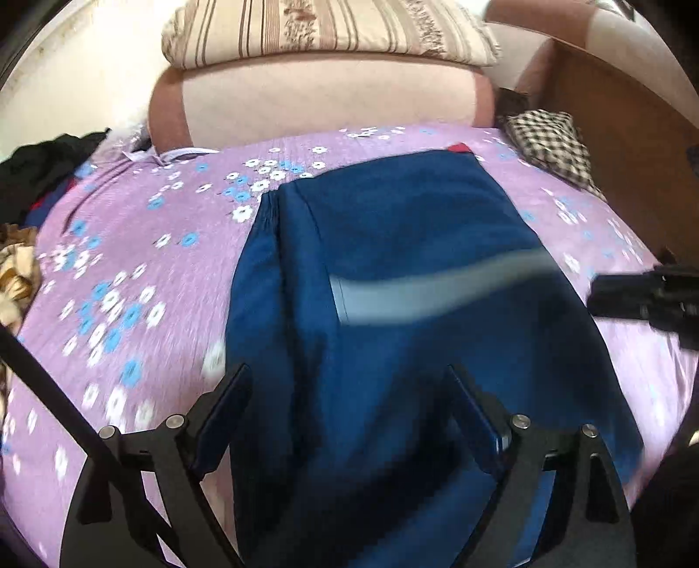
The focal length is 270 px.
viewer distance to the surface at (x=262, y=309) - 6.1 in
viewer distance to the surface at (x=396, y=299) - 6.0 in
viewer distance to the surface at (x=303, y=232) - 6.6 in
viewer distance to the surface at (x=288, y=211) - 7.1 in
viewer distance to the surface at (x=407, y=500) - 3.5 in
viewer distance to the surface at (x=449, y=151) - 9.3 in
